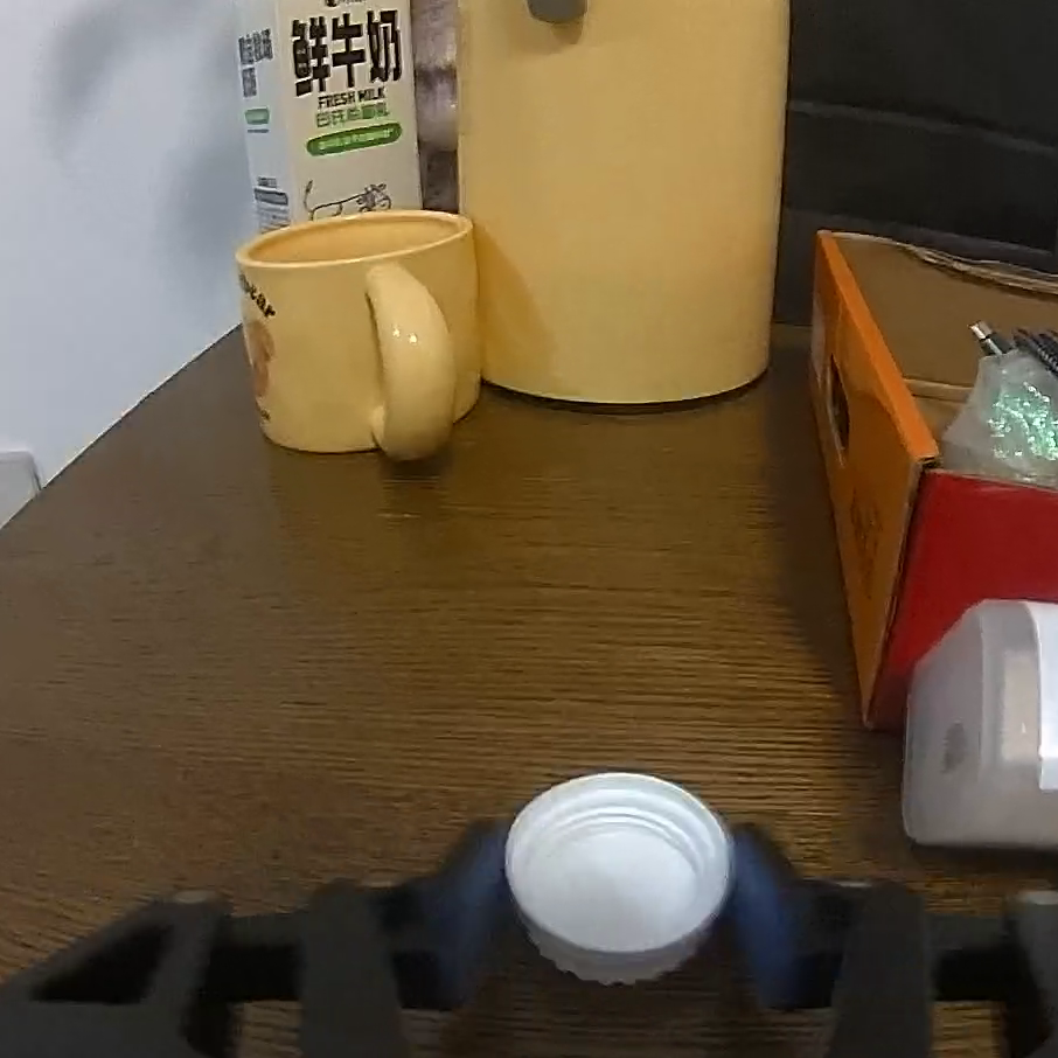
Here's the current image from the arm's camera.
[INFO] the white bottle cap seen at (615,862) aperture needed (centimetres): 3.4
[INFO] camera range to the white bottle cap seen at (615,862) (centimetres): 13.2
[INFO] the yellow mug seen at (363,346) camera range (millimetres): 285
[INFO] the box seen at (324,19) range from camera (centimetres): 31.8
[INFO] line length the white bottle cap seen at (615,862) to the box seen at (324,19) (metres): 0.396
